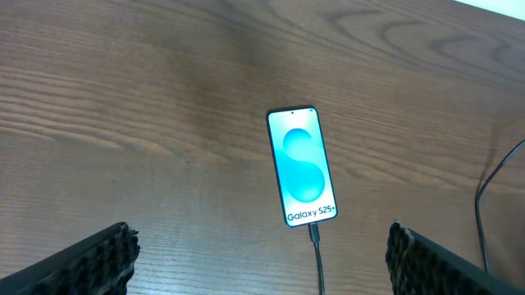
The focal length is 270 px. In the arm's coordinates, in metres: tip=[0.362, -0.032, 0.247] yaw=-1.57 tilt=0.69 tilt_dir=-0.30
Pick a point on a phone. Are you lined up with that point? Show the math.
Phone: pixel (308, 205)
Where the gripper would land if lowered vertically: (216, 212)
Offset right in the picture ≈ 0.120 m
Offset up in the picture ≈ 0.009 m
Picture right, in the arm's axes = (cos(yaw), sin(yaw)) = (cos(-1.57), sin(-1.57)) = (0.001, -1.000)
Picture up, in the arm's axes = (-sin(yaw), cos(yaw)) = (1.000, 0.001)
Move = offset right × picture right + offset up × picture up = 0.120 × (0.001, -1.000) + 0.009 × (1.000, 0.001) = (0.009, -0.120) m
Goal = tip + move = (0.362, -0.032) + (0.009, -0.120) = (0.371, -0.152) m
Distance to move = √(0.009² + (-0.120)²) = 0.120 m
Lined up (within 0.02 m)? 0.120 ≥ 0.02, so no
